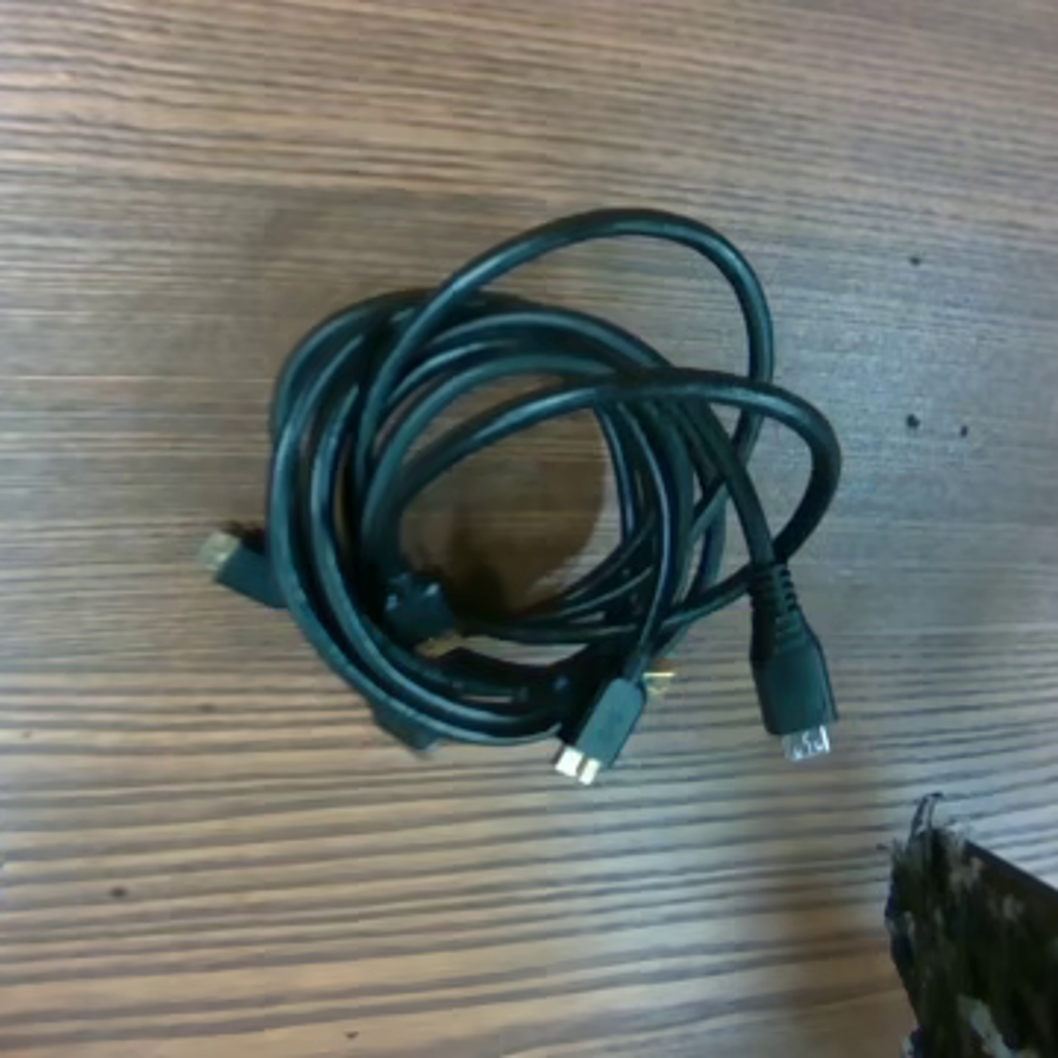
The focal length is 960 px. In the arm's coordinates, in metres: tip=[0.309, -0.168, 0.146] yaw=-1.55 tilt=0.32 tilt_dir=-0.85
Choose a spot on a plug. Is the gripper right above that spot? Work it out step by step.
Plug: pixel (789, 656)
Going straight down, the gripper lands at: (314, 551)
Offset right in the picture ~ 0.099 m
Offset up in the picture ~ -0.020 m
Picture right, in the arm's axes = (cos(yaw), sin(yaw)) = (cos(-1.55), sin(-1.55)) = (0.021, -1.000)
Picture up, in the arm's axes = (-sin(yaw), cos(yaw)) = (1.000, 0.021)
Move = offset right * picture right + offset up * picture up = 0.099 * (0.021, -1.000) + (-0.020) * (1.000, 0.021) = (-0.018, -0.099) m
Goal = tip + move = (0.309, -0.168) + (-0.018, -0.099) = (0.291, -0.267) m
Length of the move = sqrt((-0.018)**2 + (-0.099)**2) = 0.101 m
Lined up (within 0.02 m)? 0.101 >= 0.02, so no
